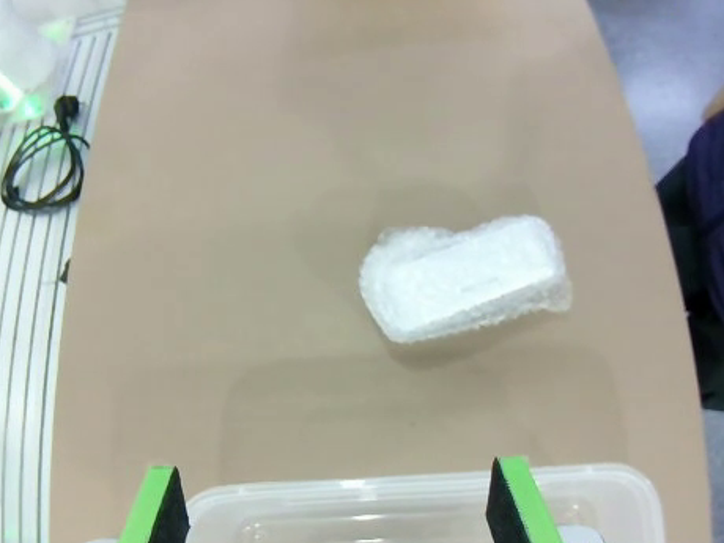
<question>How far is the spot at (219, 480) from me, looking through this camera?</question>
<answer>Roughly 0.450 meters.</answer>
<question>Camera distance of the rounded wrapped clock at (468, 279)?</question>
<answer>0.415 meters.</answer>
<question>how far the rounded wrapped clock at (468, 279) from the spot at (720, 140)</question>
<answer>Estimated: 0.402 meters.</answer>
<question>How far does the camera sit from the spot at (406, 173)?</question>
<answer>Roughly 0.546 meters from the viewpoint.</answer>
<question>depth of the spot at (181, 367)</question>
<answer>About 0.491 meters from the camera.</answer>
